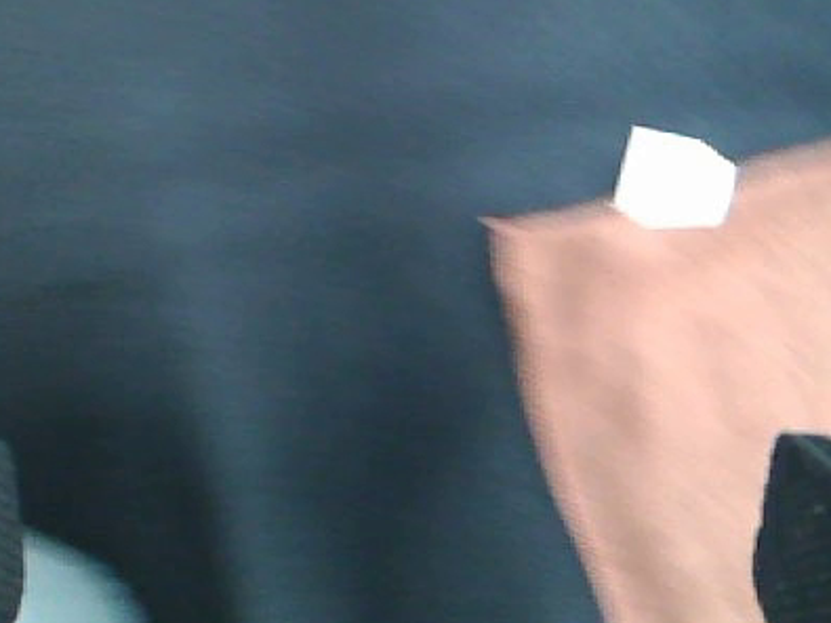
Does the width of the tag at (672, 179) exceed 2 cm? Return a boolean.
True
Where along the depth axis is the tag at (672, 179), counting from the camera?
Approximately 41.6 cm.
